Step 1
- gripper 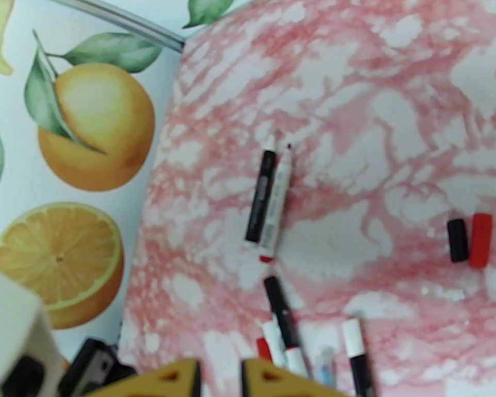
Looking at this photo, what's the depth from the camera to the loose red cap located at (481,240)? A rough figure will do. The distance from the camera to the loose red cap located at (481,240) is 20 cm.
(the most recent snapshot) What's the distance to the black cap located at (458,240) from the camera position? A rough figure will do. The distance from the camera to the black cap located at (458,240) is 21 cm.
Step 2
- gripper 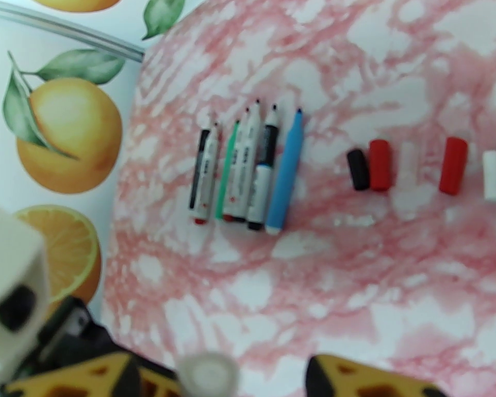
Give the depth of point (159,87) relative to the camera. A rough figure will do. From the lens, point (159,87) is about 62 cm away.
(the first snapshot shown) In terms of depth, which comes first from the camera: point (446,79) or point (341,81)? Between point (446,79) and point (341,81), the one more in the foreground is point (446,79).
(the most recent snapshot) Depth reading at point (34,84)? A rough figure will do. The range from the camera to point (34,84) is 64 cm.
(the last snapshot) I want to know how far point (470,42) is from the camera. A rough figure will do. The scene depth at point (470,42) is 20 cm.
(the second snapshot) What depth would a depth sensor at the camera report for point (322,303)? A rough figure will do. The range from the camera to point (322,303) is 27 cm.
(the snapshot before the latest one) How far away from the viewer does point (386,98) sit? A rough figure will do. The distance from the camera to point (386,98) is 30 cm.
